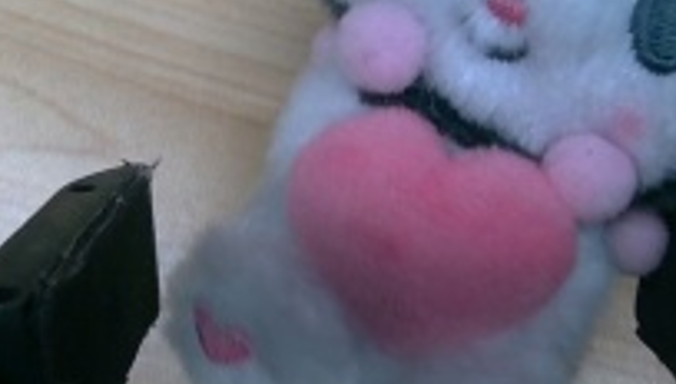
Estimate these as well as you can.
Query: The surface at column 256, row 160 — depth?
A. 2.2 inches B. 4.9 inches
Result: B. 4.9 inches
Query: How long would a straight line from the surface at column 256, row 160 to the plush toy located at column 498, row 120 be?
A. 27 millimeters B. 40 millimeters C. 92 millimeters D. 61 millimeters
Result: D. 61 millimeters
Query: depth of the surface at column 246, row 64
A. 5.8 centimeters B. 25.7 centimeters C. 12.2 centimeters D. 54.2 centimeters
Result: C. 12.2 centimeters
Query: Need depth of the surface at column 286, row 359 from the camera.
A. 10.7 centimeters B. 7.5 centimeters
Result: B. 7.5 centimeters
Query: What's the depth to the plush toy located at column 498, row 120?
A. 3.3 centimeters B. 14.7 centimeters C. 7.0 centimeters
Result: C. 7.0 centimeters
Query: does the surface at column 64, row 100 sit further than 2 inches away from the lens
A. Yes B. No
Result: A. Yes
